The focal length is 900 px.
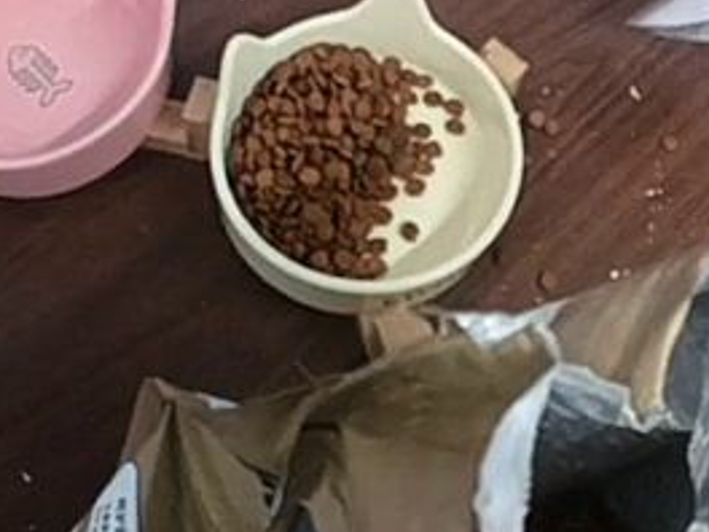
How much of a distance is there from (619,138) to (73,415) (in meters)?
0.289

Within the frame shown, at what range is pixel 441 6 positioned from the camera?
1.479 ft

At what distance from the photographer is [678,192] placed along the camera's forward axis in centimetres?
43.1

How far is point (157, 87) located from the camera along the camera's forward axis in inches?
14.59

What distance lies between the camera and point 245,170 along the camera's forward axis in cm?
36.9

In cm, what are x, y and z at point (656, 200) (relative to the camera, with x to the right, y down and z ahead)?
(14.8, -3.4, 42.8)

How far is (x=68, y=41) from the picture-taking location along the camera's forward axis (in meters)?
0.398

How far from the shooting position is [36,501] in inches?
14.13

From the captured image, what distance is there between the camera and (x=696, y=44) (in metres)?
0.461

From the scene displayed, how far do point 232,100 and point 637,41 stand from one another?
22.5 cm

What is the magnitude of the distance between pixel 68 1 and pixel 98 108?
0.202 feet

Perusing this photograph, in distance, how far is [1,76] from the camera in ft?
1.278

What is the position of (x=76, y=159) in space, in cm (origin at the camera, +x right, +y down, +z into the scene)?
(-11.4, -4.4, 35.9)

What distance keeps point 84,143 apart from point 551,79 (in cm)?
23.0

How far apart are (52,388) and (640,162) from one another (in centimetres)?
29.7

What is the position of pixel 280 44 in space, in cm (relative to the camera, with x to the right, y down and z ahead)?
(-3.2, -9.3, 37.4)

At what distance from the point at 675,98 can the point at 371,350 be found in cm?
22.0

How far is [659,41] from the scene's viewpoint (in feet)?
1.504
